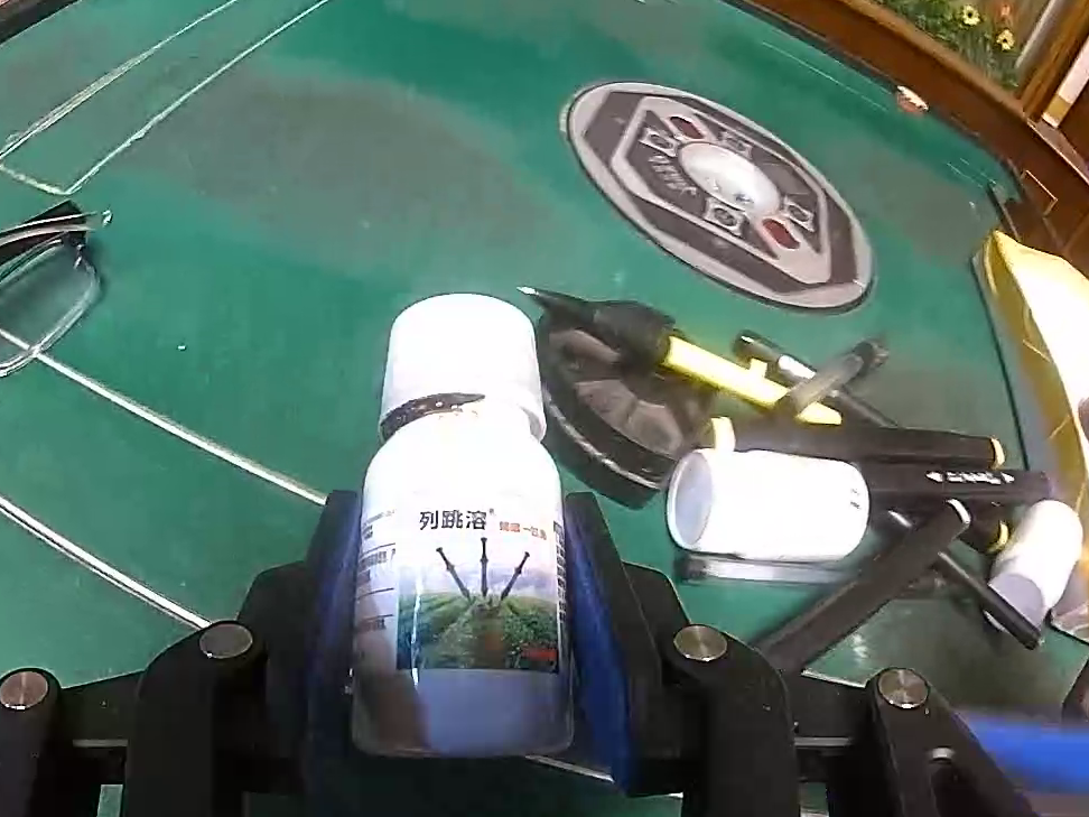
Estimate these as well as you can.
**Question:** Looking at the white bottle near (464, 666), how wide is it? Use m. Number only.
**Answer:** 0.031

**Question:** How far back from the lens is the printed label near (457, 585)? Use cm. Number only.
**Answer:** 9.2

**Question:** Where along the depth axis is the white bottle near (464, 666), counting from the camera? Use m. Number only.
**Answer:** 0.087

